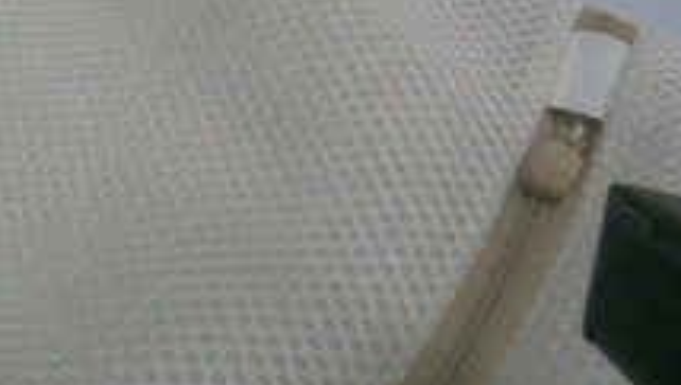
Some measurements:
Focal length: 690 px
Q: Point (x=202, y=90) farther than point (x=373, y=383) by? Reply in plain English.
A: That's about 2.8 cm.
Q: Can you estimate how far point (x=74, y=243) is from point (x=348, y=192)? Reply in plain English.
A: Close to 6.2 cm.
Q: Depth reading at point (x=348, y=192)? Reply in plain English.
A: It's roughly 15.8 cm from the lens.
Q: What's the depth to point (x=74, y=243)? Reply in plain English.
A: It's roughly 14.4 cm from the lens.
Q: Farther one, point (x=163, y=329) or point (x=189, y=4)? Reply in plain English.
A: Point (x=189, y=4) is further.
Q: Quick one: depth of point (x=14, y=240)? Reply in plain English.
A: Estimated at 14.1 cm.
Q: How distant is point (x=163, y=329) from point (x=202, y=90)? Reply in plain English.
A: It's about 6.1 cm.
Q: If you measured straight from point (x=373, y=383) to point (x=189, y=4) with a ruler, what would you get? Reply in plain English.
A: ~10.6 cm
